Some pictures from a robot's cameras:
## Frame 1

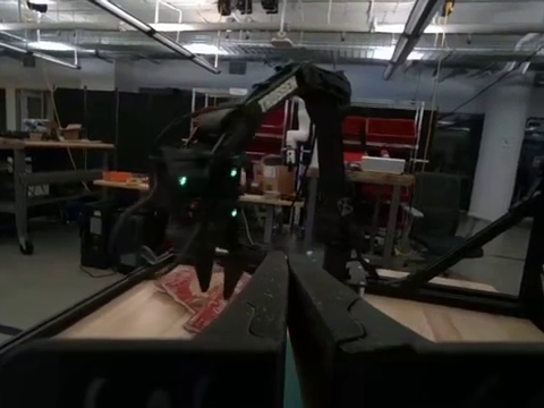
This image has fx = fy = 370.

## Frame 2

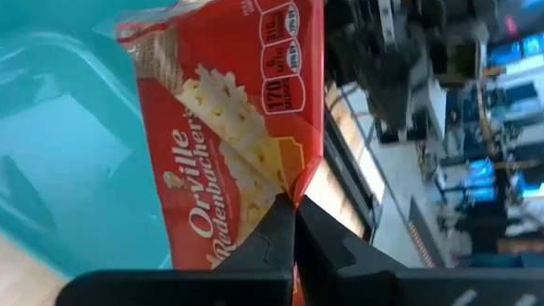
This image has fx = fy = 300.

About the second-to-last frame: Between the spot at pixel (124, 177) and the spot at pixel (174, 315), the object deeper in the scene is the spot at pixel (124, 177).
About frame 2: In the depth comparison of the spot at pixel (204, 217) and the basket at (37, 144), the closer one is the spot at pixel (204, 217).
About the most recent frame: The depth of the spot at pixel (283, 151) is 0.10 metres.
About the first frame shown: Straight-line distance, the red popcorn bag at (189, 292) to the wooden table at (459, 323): 0.47 metres.
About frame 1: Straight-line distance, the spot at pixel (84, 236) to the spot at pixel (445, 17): 4.21 metres.
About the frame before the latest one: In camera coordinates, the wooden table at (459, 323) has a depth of 0.65 metres.
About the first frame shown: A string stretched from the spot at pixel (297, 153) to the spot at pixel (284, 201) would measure 0.42 metres.
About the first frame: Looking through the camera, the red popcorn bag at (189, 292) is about 0.64 metres away.
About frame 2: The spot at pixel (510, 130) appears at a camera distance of 3.41 metres.
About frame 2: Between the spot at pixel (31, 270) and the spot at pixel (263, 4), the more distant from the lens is the spot at pixel (31, 270).
